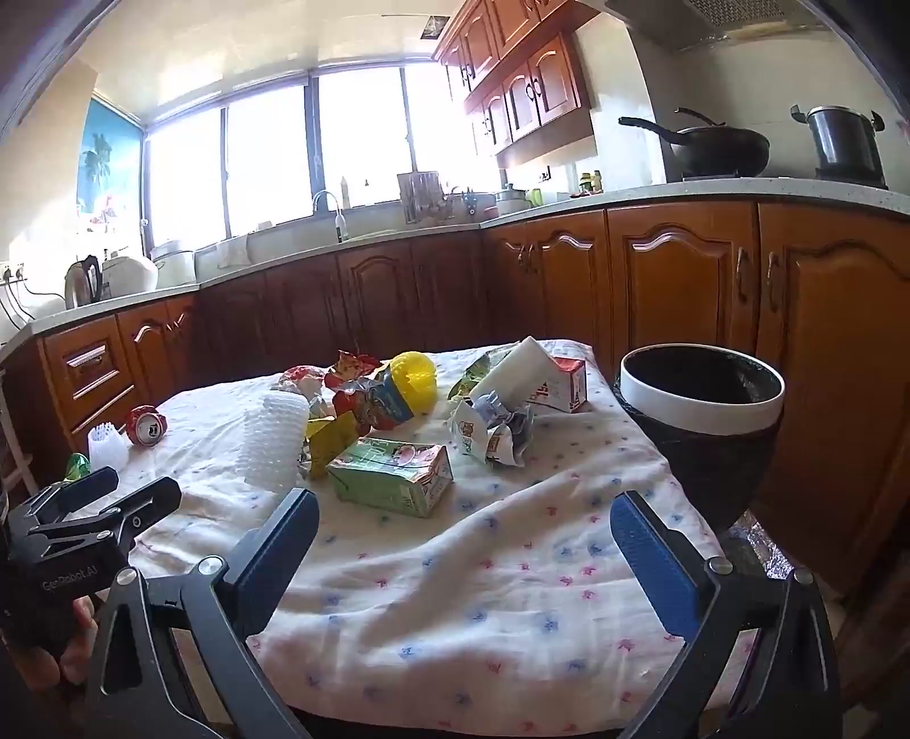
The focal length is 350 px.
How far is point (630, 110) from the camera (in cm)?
81.6
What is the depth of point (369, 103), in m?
1.725
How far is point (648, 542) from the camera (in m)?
0.077
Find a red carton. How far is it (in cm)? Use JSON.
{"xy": [563, 391], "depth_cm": 34.3}
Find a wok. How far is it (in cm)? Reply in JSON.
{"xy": [712, 150], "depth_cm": 55.6}
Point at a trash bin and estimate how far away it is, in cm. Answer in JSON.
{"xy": [709, 406], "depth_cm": 25.0}
